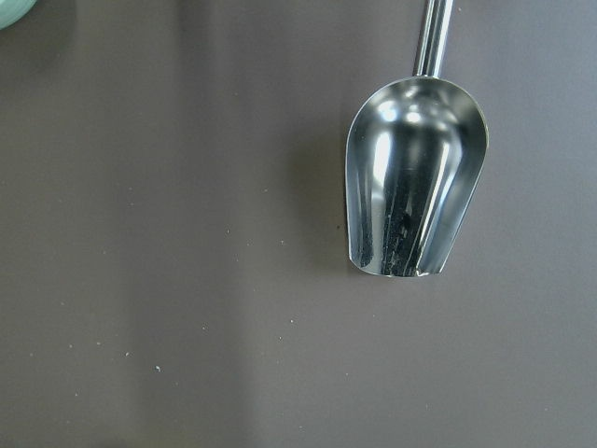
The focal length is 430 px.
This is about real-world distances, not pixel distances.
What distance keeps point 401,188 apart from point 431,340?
12.6 centimetres

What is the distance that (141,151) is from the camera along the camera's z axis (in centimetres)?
33.5

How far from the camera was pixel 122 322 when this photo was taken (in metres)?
0.342

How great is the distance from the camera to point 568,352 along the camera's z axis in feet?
1.130

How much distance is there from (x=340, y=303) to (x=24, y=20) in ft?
1.078

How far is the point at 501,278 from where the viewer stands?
1.119ft

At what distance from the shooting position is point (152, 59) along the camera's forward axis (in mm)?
331

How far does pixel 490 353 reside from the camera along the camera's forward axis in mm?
344

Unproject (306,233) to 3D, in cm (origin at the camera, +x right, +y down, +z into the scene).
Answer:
(0.5, 0.9, 33.9)

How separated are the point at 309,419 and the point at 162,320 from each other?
0.464ft

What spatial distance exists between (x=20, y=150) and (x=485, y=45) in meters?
0.370

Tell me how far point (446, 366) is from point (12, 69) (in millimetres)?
411

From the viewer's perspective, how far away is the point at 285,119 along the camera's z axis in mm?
334

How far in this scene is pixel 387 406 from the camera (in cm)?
34.6

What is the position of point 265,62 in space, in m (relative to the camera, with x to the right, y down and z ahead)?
(-0.026, -0.124, 0.332)

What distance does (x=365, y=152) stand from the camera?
1.013 feet

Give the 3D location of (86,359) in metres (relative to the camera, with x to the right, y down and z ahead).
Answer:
(-0.170, 0.109, 0.344)

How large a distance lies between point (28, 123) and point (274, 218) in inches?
8.05
